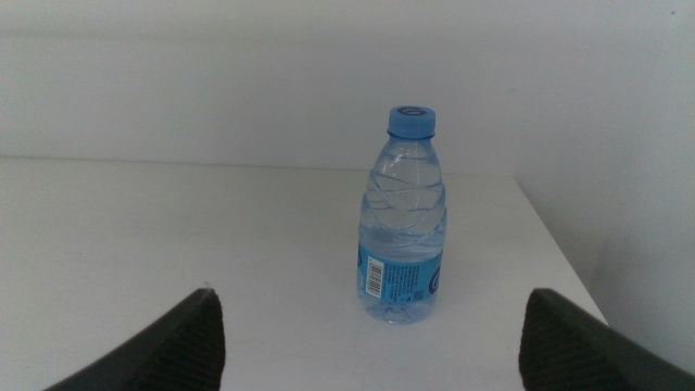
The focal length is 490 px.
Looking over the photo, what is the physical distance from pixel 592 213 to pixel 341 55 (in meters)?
0.391

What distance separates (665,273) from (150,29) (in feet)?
2.052

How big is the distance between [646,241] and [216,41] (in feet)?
1.780

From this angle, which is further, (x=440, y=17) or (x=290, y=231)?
(x=440, y=17)

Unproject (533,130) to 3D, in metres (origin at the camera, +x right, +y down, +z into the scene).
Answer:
(0.238, -0.083, 0.607)

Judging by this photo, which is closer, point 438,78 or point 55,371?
point 55,371

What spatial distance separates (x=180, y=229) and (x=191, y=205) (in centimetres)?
5.1

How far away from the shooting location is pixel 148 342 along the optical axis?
0.293 ft

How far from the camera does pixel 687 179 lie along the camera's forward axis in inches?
19.33

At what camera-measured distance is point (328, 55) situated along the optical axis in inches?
22.56

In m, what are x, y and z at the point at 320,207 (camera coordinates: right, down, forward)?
(-0.022, 0.011, 0.552)

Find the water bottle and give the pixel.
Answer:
(404, 217)

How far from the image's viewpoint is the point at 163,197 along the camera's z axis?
1.843 ft

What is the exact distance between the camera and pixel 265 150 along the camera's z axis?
63.3cm

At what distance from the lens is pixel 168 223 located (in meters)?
0.511

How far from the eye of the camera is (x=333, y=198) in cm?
57.6

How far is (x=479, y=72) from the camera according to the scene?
57.7cm

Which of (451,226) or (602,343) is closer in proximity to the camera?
(602,343)
